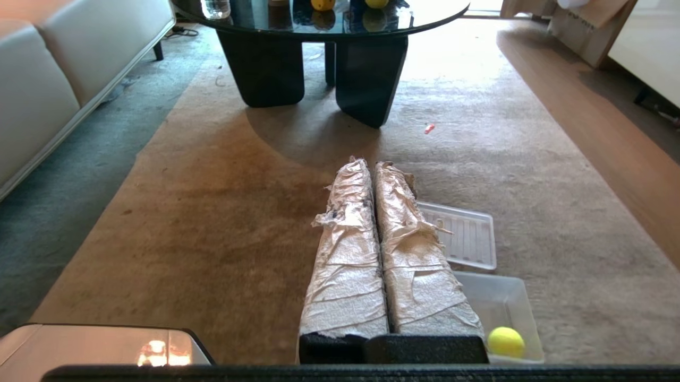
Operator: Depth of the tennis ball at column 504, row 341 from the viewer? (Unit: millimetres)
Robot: 672 mm
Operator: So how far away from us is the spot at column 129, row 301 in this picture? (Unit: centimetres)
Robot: 78 cm
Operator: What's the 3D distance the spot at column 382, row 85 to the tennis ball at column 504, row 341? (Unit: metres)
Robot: 0.82 m
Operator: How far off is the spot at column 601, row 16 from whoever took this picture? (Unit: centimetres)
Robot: 159 cm
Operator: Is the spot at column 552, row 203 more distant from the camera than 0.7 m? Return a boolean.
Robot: true
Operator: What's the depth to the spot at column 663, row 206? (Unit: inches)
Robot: 41 in
